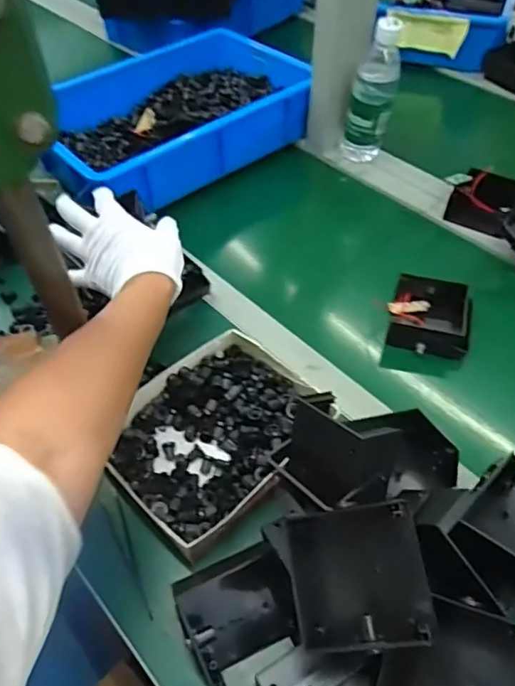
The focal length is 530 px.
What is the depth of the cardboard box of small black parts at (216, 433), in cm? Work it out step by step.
Opposite edges: (133, 507), (283, 364)
True size ~ 20.4 cm
Size in the image = sqrt((283 - 133)**2 + (507 - 364)**2) = 207 px
Distance = focal length * true size / size in the image = 530 * 20.4 / 207 = 52.2 cm
